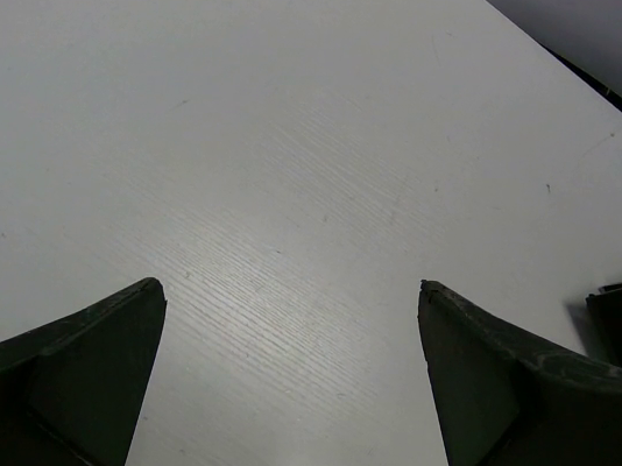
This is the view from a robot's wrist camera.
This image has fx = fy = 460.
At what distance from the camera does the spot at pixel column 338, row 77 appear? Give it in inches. roughly 17.4 inches
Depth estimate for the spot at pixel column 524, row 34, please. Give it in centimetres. roughly 54.2 centimetres
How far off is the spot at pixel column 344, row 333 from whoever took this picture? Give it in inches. roughly 14.6 inches
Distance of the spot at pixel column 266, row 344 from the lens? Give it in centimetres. roughly 35.0 centimetres
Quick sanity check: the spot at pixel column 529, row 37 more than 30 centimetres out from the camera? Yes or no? yes
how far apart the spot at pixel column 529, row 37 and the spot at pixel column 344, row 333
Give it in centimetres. roughly 42.6 centimetres
